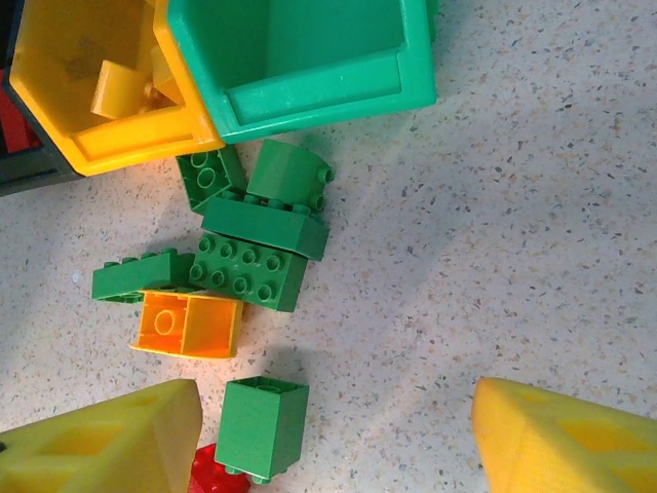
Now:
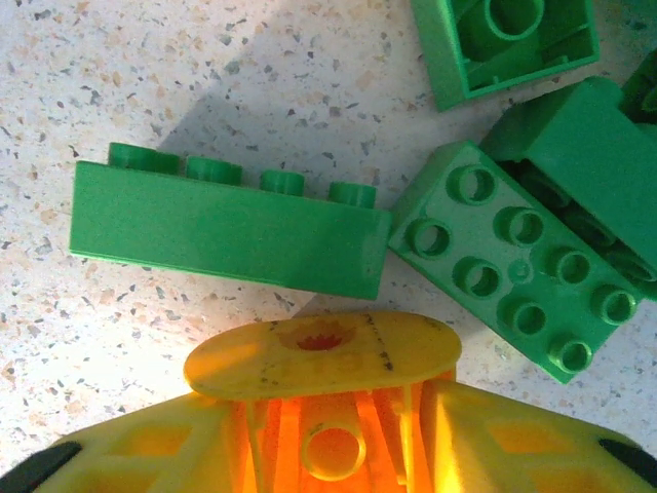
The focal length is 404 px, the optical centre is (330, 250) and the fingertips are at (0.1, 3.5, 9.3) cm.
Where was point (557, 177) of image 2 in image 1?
[217, 228]
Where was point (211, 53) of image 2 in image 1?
[150, 229]
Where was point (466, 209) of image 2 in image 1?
[208, 252]
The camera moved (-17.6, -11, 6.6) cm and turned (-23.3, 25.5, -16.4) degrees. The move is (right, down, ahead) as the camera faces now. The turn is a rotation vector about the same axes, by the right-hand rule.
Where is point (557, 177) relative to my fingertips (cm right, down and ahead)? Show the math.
In image 1: (217, 228)
Lens distortion: small
Corrected for the turn = (217, 228) rotated by (23.3, -25.5, 16.4) degrees = (-16, -70)
Parallax in x = -16 − 557 = -573 px
Pixels from centre = -16 − 330 = -346 px
Depth = (focal length × move right − pixels from centre × move ahead) ÷ parallax = (404 × (-17.6) − (-346) × 6.6) ÷ (-573) = (-7110.4 − (-2283.6)) ÷ (-573) = -4826.8 ÷ (-573) = 8.4 cm
Right of the camera = (x − centre x) × depth ÷ focal length = (557 − 330) × 8.4 ÷ 404 = 4.7 cm
Down from the camera = (y − centre y) × depth ÷ focal length = (177 − 250) × 8.4 ÷ 404 = -1.5 cm
From the fingertips = (right, down, depth) − fingertips = (4.7, -1.5, 8.4) − (0.1, 3.5, 9.3) = (4.6, -5.0, -0.9) cm
Is that point where the fingertips would close? no
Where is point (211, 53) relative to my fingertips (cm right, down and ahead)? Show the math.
In image 1: (150, 229)
Lens distortion: small
Corrected for the turn = (150, 229) rotated by (23.3, -25.5, 16.4) degrees = (-158, -130)
Parallax in x = -158 − 211 = -369 px
Pixels from centre = -158 − 330 = -488 px
Depth = (focal length × move right − pixels from centre × move ahead) ÷ parallax = (404 × (-17.6) − (-488) × 6.6) ÷ (-369) = (-7110.4 − (-3220.8)) ÷ (-369) = -3889.6 ÷ (-369) = 10.5 cm
Right of the camera = (x − centre x) × depth ÷ focal length = (211 − 330) × 10.5 ÷ 404 = -3.1 cm
Down from the camera = (y − centre y) × depth ÷ focal length = (53 − 250) × 10.5 ÷ 404 = -5.1 cm
From the fingertips = (right, down, depth) − fingertips = (-3.1, -5.1, 10.5) − (0.1, 3.5, 9.3) = (-3.2, -8.6, 1.2) cm
Is that point where the fingertips would close? no
